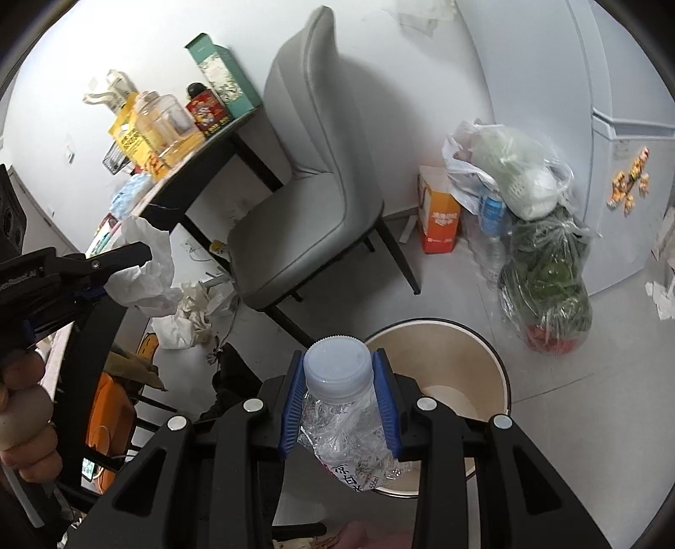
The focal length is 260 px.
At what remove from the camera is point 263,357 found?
1.04 m

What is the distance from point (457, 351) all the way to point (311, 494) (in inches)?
25.80

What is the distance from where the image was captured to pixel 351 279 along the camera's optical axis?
3.395 feet

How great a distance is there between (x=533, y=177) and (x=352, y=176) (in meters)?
0.40

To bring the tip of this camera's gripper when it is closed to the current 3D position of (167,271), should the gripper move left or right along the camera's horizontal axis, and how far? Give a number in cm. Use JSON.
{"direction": "left", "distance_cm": 10.7}

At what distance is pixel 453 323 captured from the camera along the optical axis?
32.2cm

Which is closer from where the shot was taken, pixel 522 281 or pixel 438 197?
pixel 522 281

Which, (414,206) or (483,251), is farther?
(414,206)

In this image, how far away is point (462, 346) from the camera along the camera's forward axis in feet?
1.08

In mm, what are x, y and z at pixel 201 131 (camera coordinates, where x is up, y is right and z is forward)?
(488, -417, 607)

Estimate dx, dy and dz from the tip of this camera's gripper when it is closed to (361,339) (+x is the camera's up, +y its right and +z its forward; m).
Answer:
(-0.131, 0.081, 0.736)

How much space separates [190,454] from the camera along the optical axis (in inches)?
2.22

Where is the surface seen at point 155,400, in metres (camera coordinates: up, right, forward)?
(-0.658, -1.086, 1.167)

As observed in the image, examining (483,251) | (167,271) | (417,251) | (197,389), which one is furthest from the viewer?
(197,389)

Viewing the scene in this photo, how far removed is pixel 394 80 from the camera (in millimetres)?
612

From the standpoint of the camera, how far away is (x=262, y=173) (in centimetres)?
79.3

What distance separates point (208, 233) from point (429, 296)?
3.440ft

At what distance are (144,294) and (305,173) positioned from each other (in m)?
0.78

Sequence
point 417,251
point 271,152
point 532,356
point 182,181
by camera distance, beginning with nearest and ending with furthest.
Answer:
point 182,181 → point 532,356 → point 271,152 → point 417,251

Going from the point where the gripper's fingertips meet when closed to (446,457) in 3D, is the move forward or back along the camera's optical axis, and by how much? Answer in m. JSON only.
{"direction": "back", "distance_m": 0.076}

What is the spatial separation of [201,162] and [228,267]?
0.85m

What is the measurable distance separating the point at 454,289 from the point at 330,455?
81.3 cm

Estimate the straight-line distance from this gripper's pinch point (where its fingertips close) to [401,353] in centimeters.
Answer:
29.3

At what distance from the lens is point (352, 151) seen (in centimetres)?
44.7

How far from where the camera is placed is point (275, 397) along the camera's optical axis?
0.09 m

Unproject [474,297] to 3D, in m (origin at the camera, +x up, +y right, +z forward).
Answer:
(-0.024, 0.449, 0.768)

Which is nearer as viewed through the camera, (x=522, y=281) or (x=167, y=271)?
(x=167, y=271)
